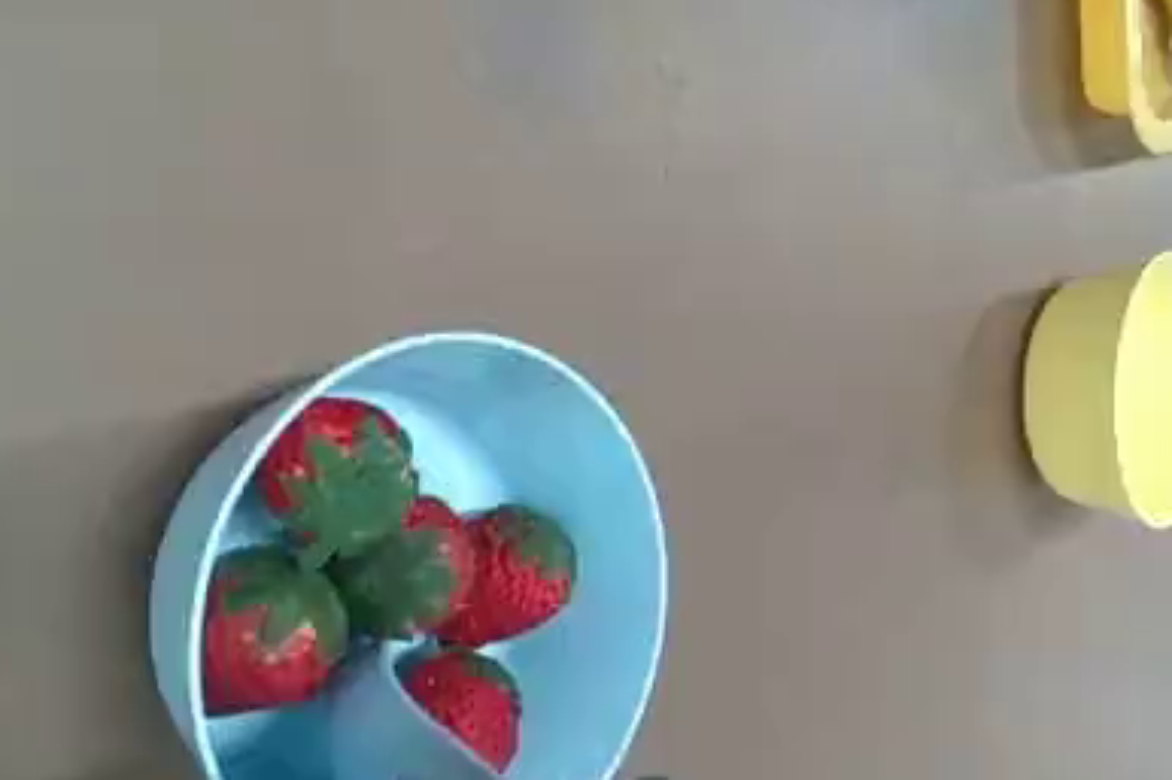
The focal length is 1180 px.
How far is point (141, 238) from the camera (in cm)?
23.8
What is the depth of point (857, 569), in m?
0.429
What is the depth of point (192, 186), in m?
0.245
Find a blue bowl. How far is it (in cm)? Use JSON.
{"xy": [505, 420], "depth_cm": 27.6}
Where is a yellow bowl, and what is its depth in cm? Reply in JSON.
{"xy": [1112, 450], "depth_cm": 46.8}
